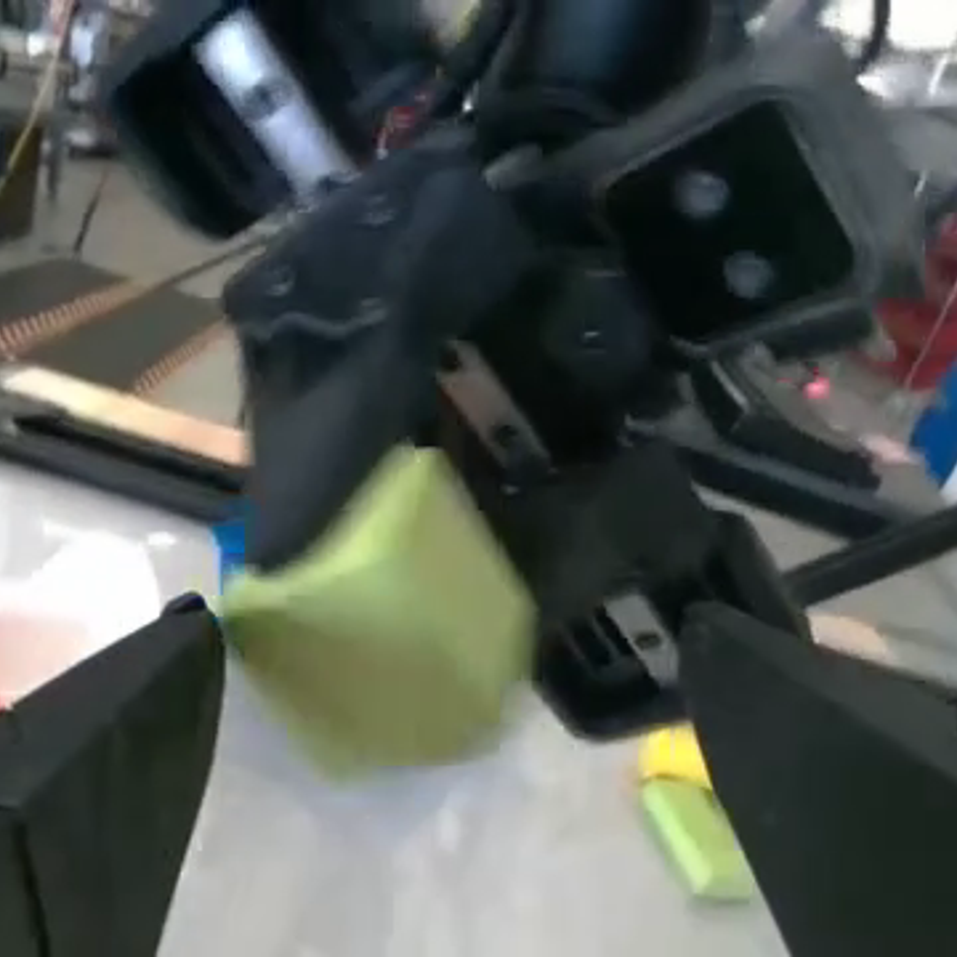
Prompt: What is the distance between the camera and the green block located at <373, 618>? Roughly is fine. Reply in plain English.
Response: Looking through the camera, the green block located at <373, 618> is about 11 cm away.

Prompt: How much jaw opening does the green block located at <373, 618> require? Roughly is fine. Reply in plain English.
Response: Edge to edge, the green block located at <373, 618> spans 4 cm.

